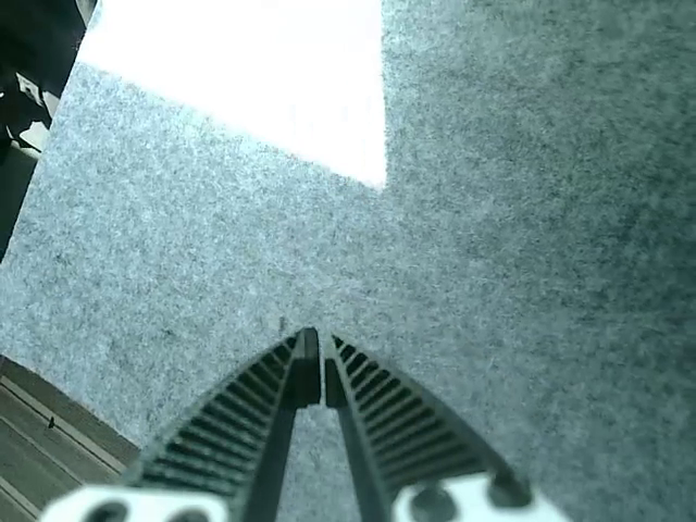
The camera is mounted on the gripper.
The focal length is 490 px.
The picture puts the surface at column 225, row 199 at a depth of 31.1 cm.
By my estimate, the surface at column 536, row 178 is 25.0 cm from the camera.
Measured point to point, the surface at column 643, row 449 and the surface at column 49, row 259 are 38.6 cm apart.
The vector from the surface at column 536, row 178 to the surface at column 569, row 190 has a length of 1.7 cm.
The depth at the surface at column 158, row 319 is 32.3 cm.
